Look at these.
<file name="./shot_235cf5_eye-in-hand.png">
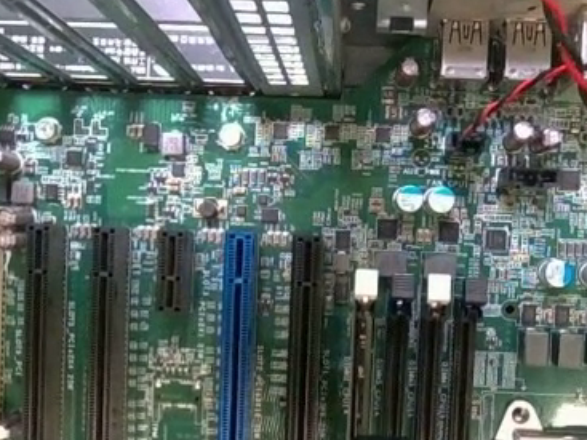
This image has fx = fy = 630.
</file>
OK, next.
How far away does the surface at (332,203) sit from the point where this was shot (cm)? About 20cm from the camera.
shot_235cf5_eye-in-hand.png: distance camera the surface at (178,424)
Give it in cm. The camera is 20cm from the surface at (178,424).
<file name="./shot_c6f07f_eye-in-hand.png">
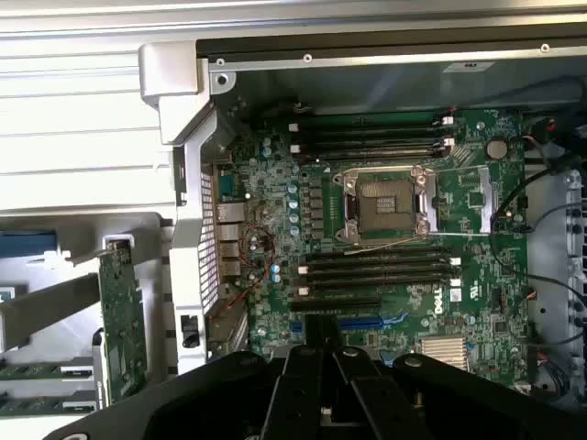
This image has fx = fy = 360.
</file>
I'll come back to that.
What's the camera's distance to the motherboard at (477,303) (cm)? The motherboard at (477,303) sits about 36cm away.
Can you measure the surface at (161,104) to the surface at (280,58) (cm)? It's about 7cm.
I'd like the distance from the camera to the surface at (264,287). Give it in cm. It's 36cm away.
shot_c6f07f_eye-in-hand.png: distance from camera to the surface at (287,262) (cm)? Around 36cm.
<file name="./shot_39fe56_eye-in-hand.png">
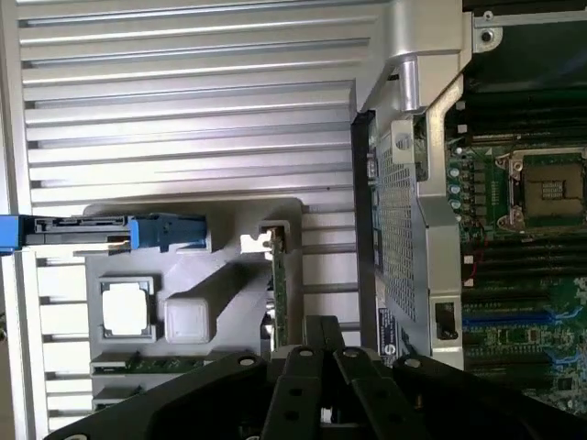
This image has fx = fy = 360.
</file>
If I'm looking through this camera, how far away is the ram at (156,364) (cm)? Maybe 35cm.
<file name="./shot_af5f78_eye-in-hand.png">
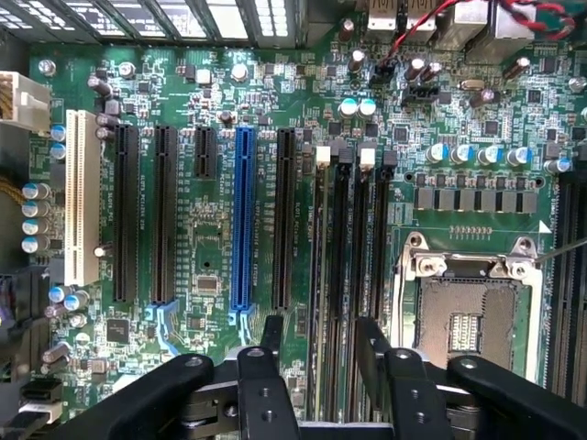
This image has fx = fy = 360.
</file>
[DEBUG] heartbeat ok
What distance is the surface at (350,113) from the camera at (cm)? Close to 18cm.
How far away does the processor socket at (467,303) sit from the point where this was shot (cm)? Looks like 18cm.
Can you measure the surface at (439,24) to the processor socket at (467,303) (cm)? Estimated: 14cm.
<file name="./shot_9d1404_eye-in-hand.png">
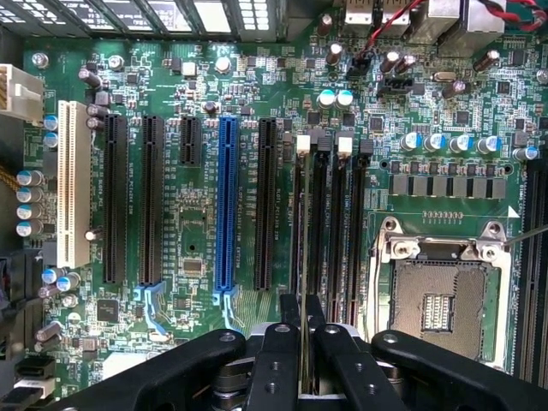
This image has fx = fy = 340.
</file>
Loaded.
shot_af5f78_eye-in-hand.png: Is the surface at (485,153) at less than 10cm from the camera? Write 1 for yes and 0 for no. 0
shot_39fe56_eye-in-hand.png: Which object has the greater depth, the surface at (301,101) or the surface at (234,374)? The more distant is the surface at (301,101).
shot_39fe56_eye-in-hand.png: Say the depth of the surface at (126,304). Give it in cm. Somewhere near 35cm.
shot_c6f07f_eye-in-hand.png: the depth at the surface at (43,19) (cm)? 36cm from the camera.
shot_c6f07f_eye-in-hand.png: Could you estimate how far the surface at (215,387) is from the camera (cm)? I'd say 9cm.
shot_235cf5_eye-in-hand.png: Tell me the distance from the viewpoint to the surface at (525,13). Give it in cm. That's 17cm.
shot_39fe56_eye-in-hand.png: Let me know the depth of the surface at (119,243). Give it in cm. Maybe 21cm.
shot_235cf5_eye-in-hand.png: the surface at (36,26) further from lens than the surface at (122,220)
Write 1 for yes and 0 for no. 0
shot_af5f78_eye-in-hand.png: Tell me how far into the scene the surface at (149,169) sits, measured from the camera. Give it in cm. Close to 19cm.
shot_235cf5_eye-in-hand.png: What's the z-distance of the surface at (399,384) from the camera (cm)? About 19cm.
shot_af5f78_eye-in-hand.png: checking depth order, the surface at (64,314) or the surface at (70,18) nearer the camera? Should be the surface at (70,18).
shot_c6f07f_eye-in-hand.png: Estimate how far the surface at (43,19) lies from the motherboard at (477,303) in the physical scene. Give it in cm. 53cm
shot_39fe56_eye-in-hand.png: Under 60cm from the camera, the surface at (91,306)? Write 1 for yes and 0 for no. 1
